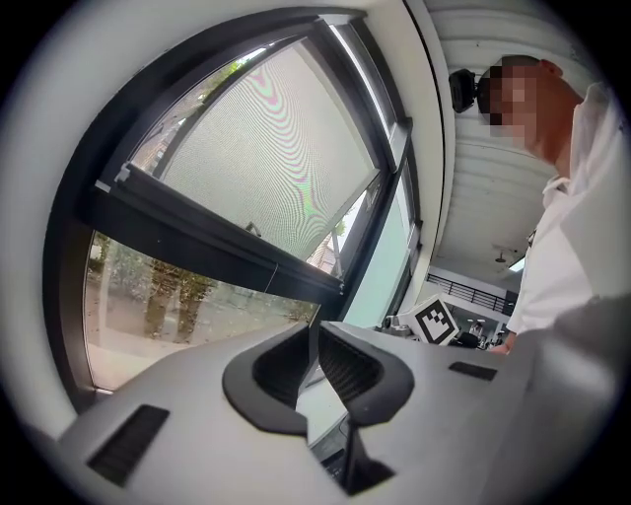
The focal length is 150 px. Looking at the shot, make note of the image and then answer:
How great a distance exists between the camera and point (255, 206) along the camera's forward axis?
1.949ft

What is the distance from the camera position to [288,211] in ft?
2.28

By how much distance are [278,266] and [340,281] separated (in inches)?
14.40

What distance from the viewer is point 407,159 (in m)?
1.23

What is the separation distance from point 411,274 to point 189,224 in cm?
333.1

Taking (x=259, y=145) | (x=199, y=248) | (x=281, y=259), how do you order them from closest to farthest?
(x=199, y=248) < (x=281, y=259) < (x=259, y=145)

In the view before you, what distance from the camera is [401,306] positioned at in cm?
260.7

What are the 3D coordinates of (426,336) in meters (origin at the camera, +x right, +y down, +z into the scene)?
(0.141, 0.107, 0.145)

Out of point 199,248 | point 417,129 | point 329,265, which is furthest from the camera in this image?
point 417,129

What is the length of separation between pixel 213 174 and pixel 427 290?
3.42 metres

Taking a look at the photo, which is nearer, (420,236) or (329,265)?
(329,265)

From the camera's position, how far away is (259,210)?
24.08 inches

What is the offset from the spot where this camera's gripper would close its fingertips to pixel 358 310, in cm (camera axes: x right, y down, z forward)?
(38.2, 46.2, 110.7)

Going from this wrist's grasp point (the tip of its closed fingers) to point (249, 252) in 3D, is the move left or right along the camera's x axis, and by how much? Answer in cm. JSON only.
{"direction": "left", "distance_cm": 15.2}

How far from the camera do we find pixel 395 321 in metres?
0.21

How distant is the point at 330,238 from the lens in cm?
85.5

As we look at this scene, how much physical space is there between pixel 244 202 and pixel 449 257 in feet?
14.88

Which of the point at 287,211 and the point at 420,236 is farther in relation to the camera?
the point at 420,236

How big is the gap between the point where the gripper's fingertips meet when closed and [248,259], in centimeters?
26.7

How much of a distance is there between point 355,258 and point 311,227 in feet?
0.98

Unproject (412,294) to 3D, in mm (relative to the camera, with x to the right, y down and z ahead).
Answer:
(1967, 861, 2580)

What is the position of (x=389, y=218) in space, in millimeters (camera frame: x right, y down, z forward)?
(653, -280, 1177)

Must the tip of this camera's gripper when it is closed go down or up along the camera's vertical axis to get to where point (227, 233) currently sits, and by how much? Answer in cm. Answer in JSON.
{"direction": "up", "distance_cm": 9.0}

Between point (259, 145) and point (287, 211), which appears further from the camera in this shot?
point (287, 211)

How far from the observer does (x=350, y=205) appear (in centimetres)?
83.9

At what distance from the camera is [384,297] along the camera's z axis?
70.19 inches

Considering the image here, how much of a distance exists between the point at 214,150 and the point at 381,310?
2.29 meters
